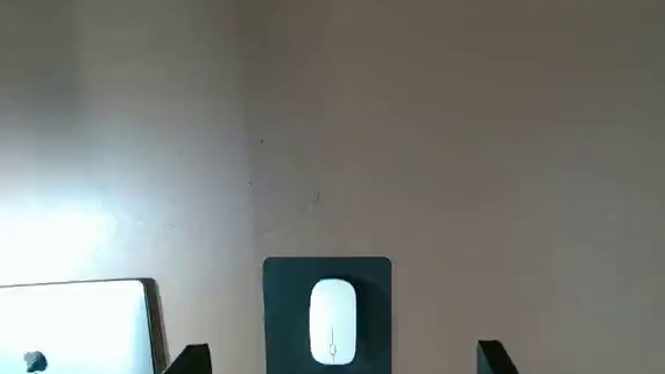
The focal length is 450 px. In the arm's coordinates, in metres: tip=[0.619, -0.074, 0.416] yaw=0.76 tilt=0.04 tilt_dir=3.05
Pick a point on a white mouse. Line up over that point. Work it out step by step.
White mouse: at (333, 295)
Spot straight below the gripper: (376, 202)
Gap right in the image ~ -0.054 m
Gap up in the image ~ -0.112 m
Image right, in the arm's axes = (cos(yaw), sin(yaw)) = (cos(0.76), sin(0.76)) = (0.725, 0.689)
Image up, in the arm's axes = (-sin(yaw), cos(yaw)) = (-0.689, 0.725)
Move = gap right * image right + gap up * image up = -0.054 * (0.725, 0.689) + (-0.112) * (-0.689, 0.725) = (0.038, -0.118) m
Goal = tip + move = (0.619, -0.074) + (0.038, -0.118) = (0.657, -0.192) m
Length of the move = sqrt(0.038**2 + (-0.118)**2) = 0.124 m
Lined up to begin with (within 0.02 m)? 0.124 >= 0.02, so no
